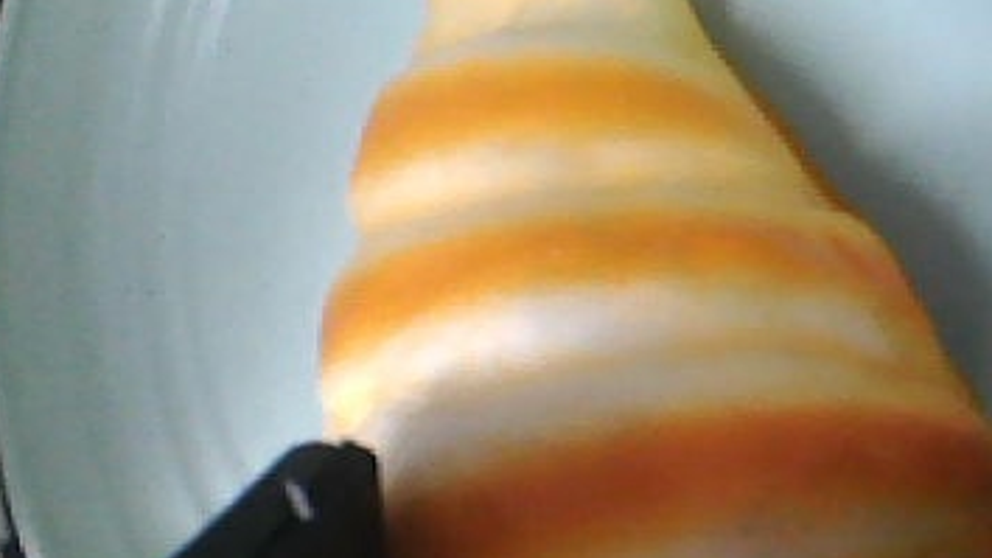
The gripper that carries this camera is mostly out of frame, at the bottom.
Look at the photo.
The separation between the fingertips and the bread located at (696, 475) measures 0.6 cm.
